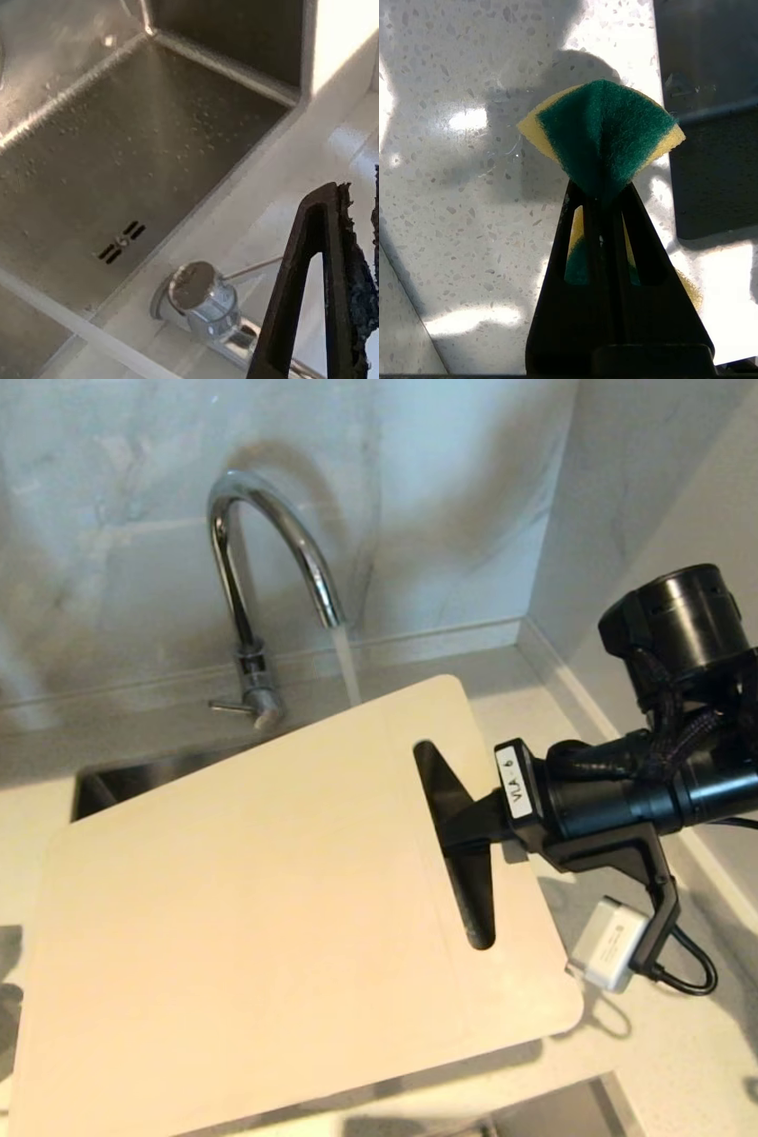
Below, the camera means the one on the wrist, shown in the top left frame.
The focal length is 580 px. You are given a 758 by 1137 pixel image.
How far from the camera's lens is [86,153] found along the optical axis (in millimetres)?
616

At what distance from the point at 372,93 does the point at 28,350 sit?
0.537 metres

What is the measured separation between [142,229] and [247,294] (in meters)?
0.115

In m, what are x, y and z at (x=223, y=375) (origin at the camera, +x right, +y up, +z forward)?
(0.033, -0.183, 0.569)

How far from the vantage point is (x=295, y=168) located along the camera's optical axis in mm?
689

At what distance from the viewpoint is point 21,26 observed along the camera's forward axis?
579mm

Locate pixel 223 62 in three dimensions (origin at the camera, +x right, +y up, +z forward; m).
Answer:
(0.041, 0.144, 0.674)

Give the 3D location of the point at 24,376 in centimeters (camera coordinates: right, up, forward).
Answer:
(-13.0, -15.1, 49.2)

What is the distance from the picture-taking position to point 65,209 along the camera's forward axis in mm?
579

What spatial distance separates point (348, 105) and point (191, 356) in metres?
0.382

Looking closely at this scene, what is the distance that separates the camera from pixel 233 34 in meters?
0.638

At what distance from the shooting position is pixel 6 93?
60.0 centimetres

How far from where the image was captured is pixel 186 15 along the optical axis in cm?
65.9

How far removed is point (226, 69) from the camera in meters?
0.674

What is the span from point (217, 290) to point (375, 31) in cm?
40.5

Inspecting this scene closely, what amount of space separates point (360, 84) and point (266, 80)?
0.163 m

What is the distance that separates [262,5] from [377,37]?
20.8 cm

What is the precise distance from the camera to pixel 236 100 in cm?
65.4
